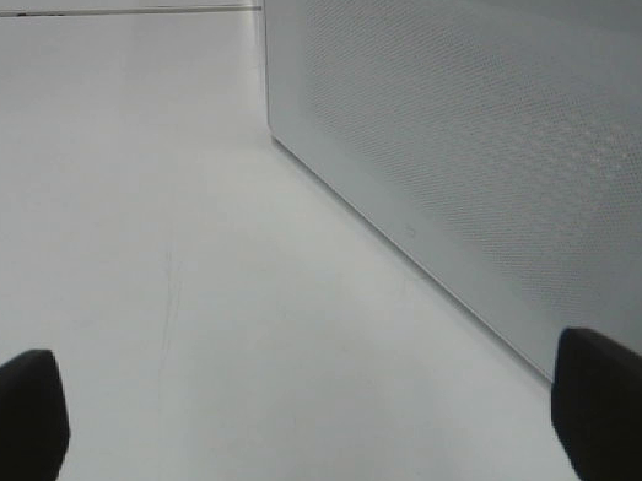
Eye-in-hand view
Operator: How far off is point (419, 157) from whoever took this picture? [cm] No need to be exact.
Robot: Estimated at 38cm.
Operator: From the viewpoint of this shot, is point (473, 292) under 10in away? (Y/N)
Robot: N
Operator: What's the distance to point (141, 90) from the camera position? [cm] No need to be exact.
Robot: 59cm, roughly.
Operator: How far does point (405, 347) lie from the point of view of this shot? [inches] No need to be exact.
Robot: The camera is 16in from point (405, 347).
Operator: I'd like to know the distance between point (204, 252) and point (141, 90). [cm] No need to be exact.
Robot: roughly 22cm
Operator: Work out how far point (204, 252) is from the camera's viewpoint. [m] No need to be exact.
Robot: Looks like 0.46m.
